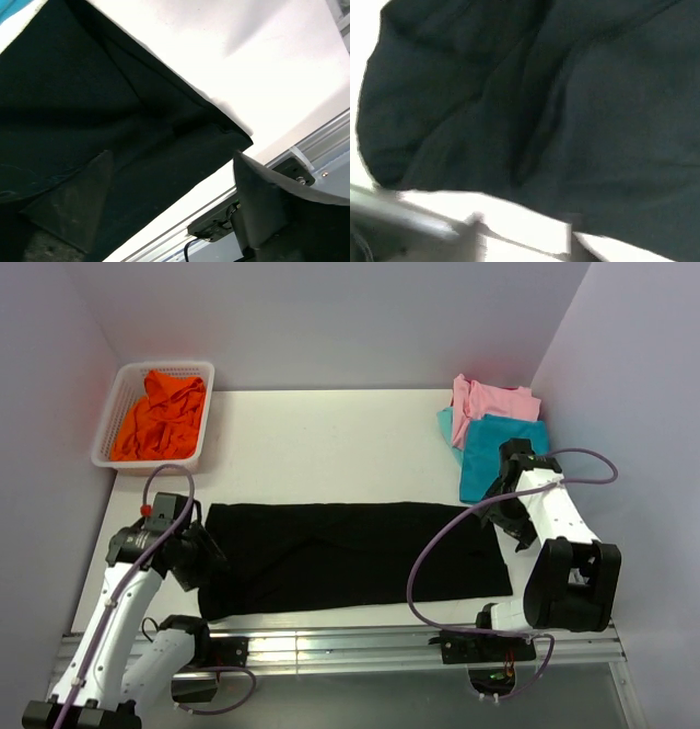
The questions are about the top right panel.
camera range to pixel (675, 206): 12.4 in
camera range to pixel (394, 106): 9.0 in
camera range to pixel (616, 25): 9.2 in
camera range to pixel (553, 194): 11.1 in
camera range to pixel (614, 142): 10.8 in
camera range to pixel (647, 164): 11.4 in
